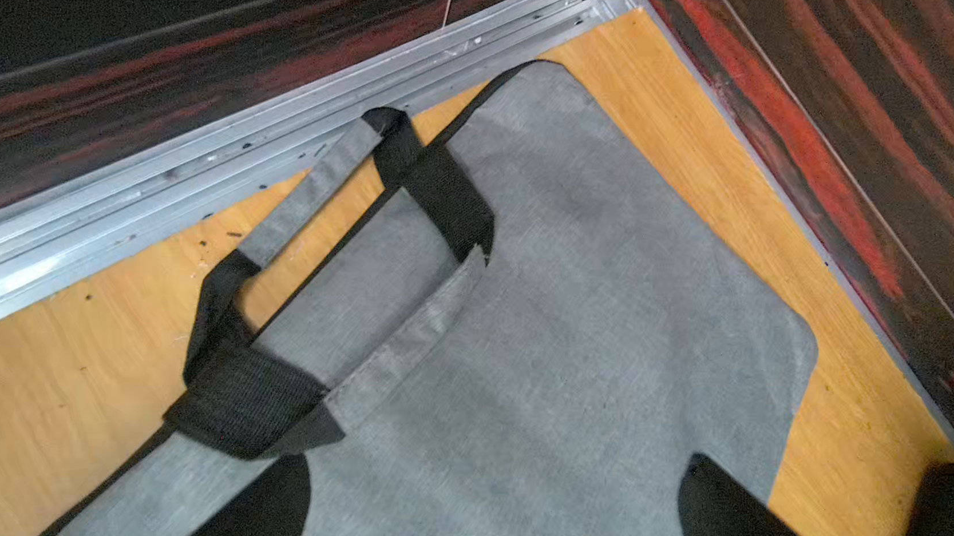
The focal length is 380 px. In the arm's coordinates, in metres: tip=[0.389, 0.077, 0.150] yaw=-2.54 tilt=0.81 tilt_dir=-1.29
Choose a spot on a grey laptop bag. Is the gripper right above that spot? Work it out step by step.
Grey laptop bag: pixel (451, 429)
Going straight down, the gripper lands at: (412, 422)
Offset right in the image ≈ 0.019 m
Offset up in the image ≈ -0.004 m
Image right, in the arm's axes = (cos(yaw), sin(yaw)) = (cos(-2.54), sin(-2.54)) = (-0.824, -0.566)
Image up, in the arm's axes = (-sin(yaw), cos(yaw)) = (0.566, -0.824)
Move = offset right × image right + offset up × image up = 0.019 × (-0.824, -0.566) + (-0.004) × (0.566, -0.824) = (-0.018, -0.007) m
New position = tip + move = (0.389, 0.077) + (-0.018, -0.007) = (0.371, 0.070) m
Distance to move = √((-0.018)² + (-0.007)²) = 0.019 m
Lined up (within 0.02 m)? 0.019 < 0.02, so yes
